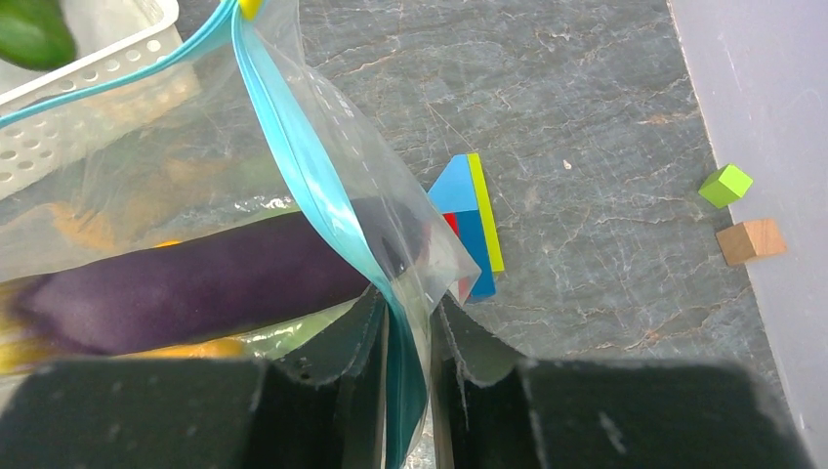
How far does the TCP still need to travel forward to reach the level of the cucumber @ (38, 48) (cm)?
21.7 cm.

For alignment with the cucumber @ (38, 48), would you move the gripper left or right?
Left.

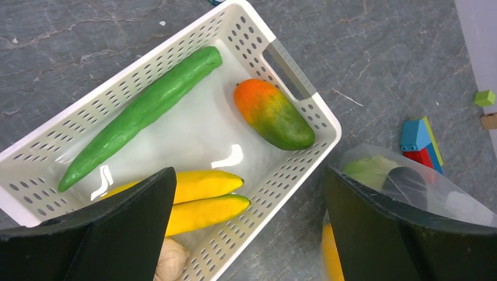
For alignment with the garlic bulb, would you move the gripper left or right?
Left.

